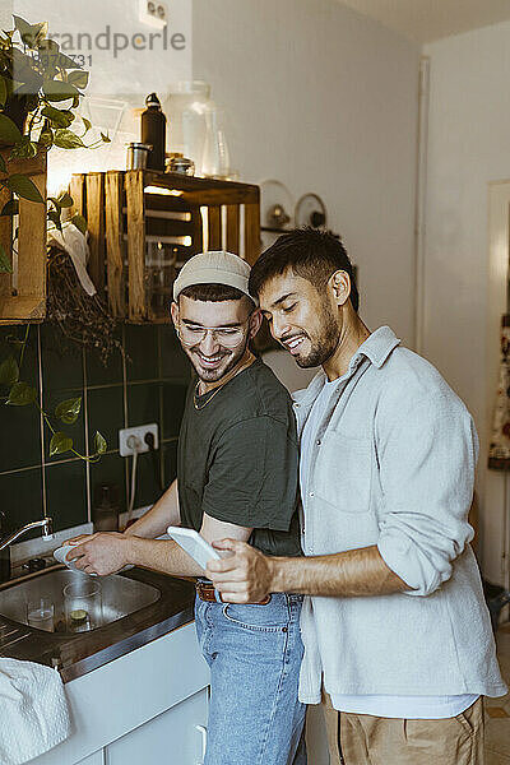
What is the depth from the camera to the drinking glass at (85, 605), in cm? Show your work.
Opposite edges: (82, 579), (82, 632)
Real size across the line of sight: about 13.6 cm
Apparent size = 632 - 579 = 53 px
Focal length: about 810 px
Depth = focal length * real size / apparent size = 810 * 13.6 / 53 = 207.8 cm
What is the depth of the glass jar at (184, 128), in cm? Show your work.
Opposite edges: (206, 83), (195, 172)
Real size across the line of sight: about 27.8 cm
Apparent size = sqrt((206 - 195)^2 + (172 - 83)^2) = 90 px
Depth = focal length * real size / apparent size = 810 * 27.8 / 90 = 250.2 cm
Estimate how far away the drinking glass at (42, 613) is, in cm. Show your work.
Opposite edges: (41, 598), (41, 630)
Real size across the line of sight: about 8.3 cm
Apparent size = 630 - 598 = 32 px
Depth = focal length * real size / apparent size = 810 * 8.3 / 32 = 210.1 cm
